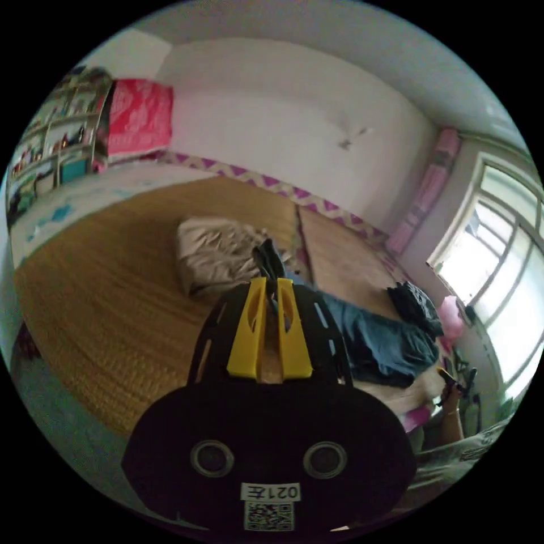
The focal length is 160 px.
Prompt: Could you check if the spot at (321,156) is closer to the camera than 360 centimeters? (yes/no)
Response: yes

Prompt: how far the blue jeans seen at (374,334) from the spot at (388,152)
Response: My estimate is 2330 millimeters.

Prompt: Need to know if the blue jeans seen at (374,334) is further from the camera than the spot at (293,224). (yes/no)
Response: no

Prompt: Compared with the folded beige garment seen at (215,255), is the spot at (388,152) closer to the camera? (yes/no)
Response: no

